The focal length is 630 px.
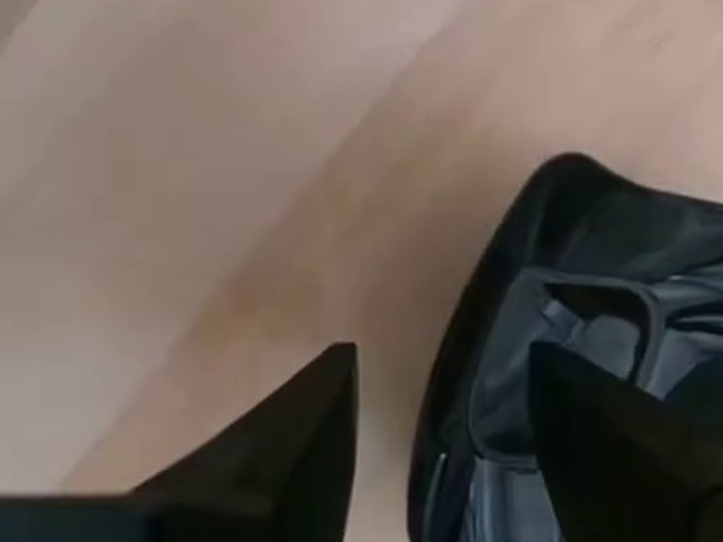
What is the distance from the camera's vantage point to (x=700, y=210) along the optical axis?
0.108m

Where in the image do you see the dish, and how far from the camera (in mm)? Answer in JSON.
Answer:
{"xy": [442, 436], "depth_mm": 112}

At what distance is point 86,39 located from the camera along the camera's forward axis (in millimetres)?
93

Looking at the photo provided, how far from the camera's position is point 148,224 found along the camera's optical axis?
0.345ft

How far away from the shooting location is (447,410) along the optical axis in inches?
4.38

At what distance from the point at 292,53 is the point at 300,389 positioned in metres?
0.053

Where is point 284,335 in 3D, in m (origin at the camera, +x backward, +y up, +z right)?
(-0.120, -0.012, -0.014)

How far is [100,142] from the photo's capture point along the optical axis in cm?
9.9

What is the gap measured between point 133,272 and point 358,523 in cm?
7.7

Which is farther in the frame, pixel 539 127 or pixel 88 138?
pixel 539 127

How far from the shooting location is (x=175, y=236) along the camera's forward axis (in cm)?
10.7

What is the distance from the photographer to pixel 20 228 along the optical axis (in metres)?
0.100

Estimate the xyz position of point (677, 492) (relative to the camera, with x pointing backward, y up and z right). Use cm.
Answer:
(-6.1, -2.2, 3.1)

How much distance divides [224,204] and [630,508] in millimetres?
76

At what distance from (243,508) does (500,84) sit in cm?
8.7

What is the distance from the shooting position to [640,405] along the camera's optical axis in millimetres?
78

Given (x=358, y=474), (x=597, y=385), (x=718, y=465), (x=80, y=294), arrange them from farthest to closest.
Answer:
(x=358, y=474), (x=80, y=294), (x=597, y=385), (x=718, y=465)

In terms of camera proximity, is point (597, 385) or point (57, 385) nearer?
point (597, 385)
